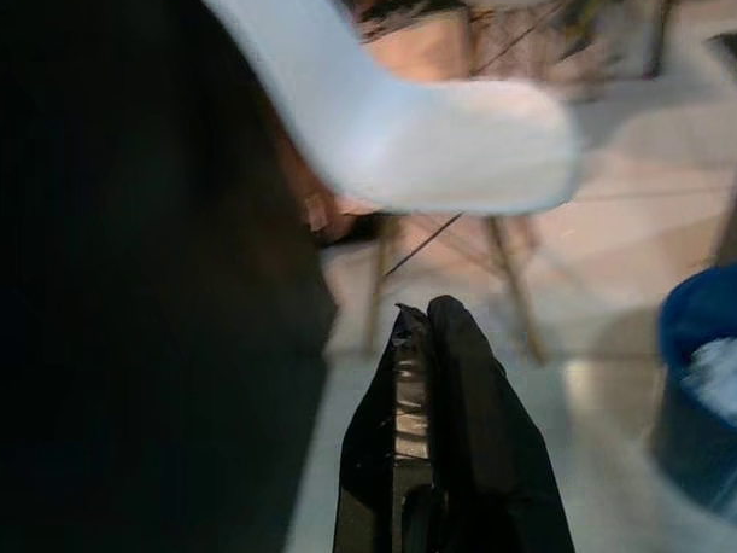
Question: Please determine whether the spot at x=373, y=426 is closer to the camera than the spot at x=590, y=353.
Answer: yes

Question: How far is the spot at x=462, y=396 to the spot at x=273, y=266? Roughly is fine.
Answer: 79 centimetres

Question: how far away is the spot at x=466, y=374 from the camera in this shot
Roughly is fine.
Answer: 7 centimetres

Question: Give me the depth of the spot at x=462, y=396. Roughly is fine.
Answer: 7 centimetres

